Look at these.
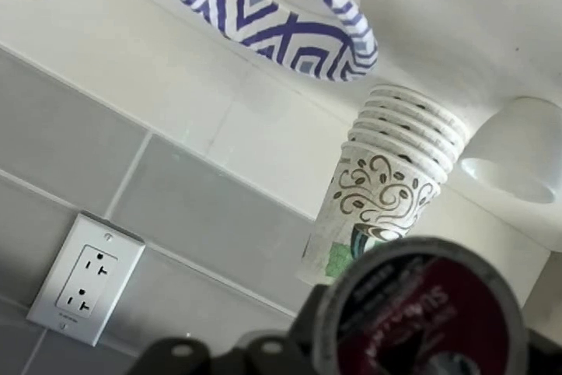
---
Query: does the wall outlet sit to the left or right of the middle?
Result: left
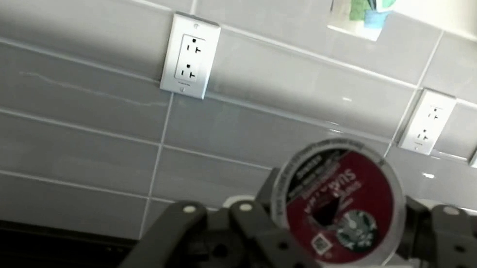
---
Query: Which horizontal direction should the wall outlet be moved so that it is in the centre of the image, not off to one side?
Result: left
